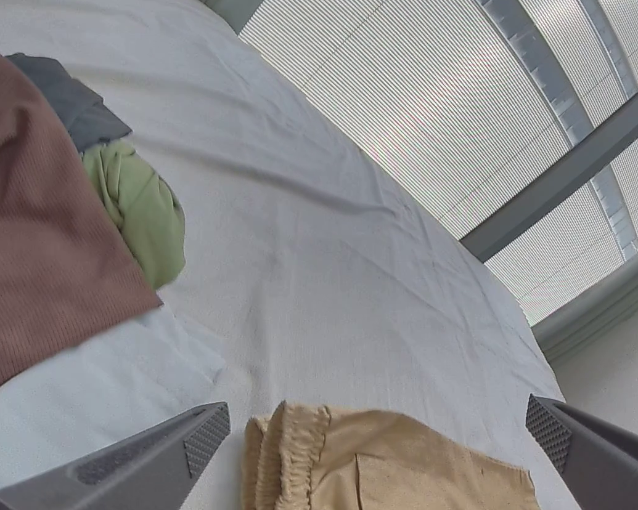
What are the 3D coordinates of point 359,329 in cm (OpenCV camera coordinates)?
(4.9, 9.3, 39.4)

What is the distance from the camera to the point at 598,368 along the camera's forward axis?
1.42 m

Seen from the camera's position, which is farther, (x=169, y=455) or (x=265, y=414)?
(x=265, y=414)

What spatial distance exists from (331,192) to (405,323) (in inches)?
10.94

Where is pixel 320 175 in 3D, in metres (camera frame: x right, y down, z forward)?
(0.000, -0.155, 0.619)

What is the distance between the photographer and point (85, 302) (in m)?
0.17

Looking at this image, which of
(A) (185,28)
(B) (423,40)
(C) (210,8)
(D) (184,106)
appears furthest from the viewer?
(B) (423,40)

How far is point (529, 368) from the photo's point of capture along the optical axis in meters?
0.83

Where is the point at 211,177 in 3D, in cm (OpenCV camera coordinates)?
(-13.2, -9.2, 37.8)

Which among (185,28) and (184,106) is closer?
(184,106)

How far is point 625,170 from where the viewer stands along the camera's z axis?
1054 millimetres

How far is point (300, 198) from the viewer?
502mm

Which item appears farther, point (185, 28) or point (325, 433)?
point (185, 28)

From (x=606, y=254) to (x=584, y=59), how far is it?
1047 mm

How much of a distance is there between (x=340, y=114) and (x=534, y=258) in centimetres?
116.4

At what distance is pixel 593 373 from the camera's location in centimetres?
143.1

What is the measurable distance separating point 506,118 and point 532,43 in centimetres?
32.3

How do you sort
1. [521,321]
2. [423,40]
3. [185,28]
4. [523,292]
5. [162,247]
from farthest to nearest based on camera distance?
[523,292]
[521,321]
[423,40]
[185,28]
[162,247]

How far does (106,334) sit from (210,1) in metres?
1.08

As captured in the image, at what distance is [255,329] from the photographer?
11.48 inches

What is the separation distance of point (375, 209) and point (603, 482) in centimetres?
69.5

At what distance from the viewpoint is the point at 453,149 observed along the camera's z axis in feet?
3.90

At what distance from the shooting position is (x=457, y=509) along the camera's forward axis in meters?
0.24
